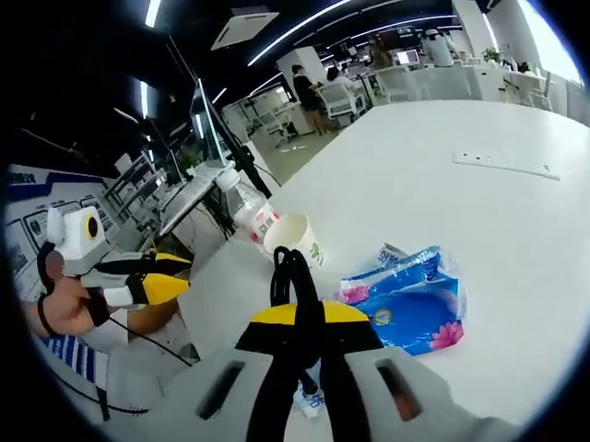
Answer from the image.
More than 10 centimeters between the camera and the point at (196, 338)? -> yes
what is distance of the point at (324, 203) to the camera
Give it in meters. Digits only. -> 0.412
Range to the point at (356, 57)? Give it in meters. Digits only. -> 2.438
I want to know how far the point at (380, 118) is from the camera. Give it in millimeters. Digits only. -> 703
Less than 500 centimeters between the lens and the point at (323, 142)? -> yes
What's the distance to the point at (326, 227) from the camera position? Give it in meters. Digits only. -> 0.351
